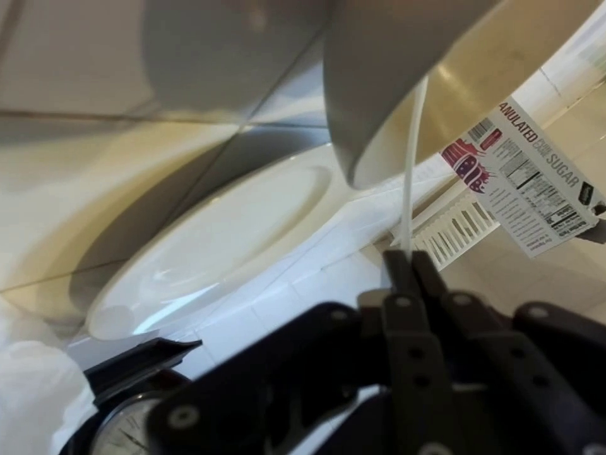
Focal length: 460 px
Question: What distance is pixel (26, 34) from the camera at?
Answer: 11.9cm

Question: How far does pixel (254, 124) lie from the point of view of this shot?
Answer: 22.8cm

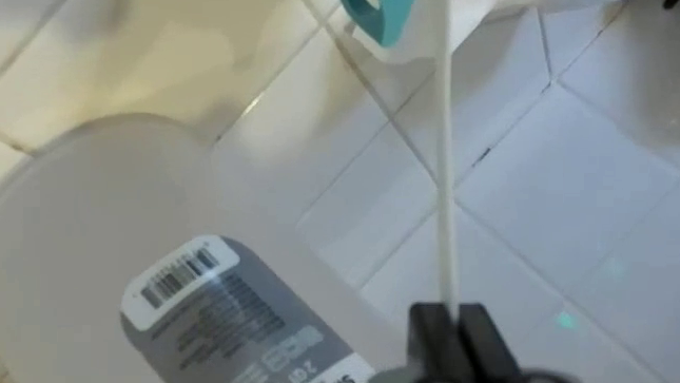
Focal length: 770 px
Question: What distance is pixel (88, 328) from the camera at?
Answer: 24.5cm

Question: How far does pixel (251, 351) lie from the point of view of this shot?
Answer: 23.0cm

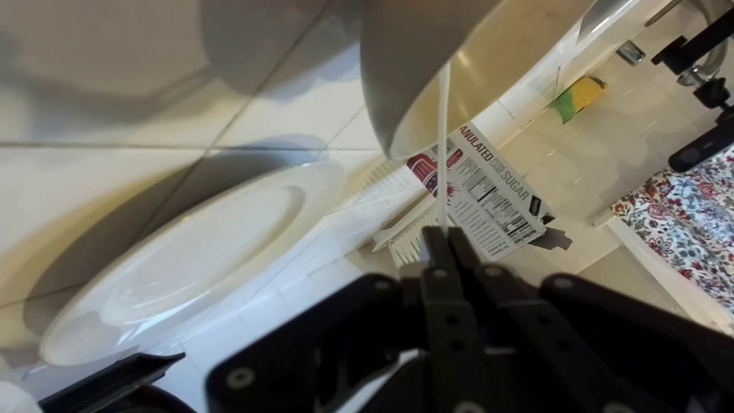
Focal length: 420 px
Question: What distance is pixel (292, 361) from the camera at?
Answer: 9.0cm

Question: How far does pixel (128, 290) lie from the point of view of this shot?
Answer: 25.3cm

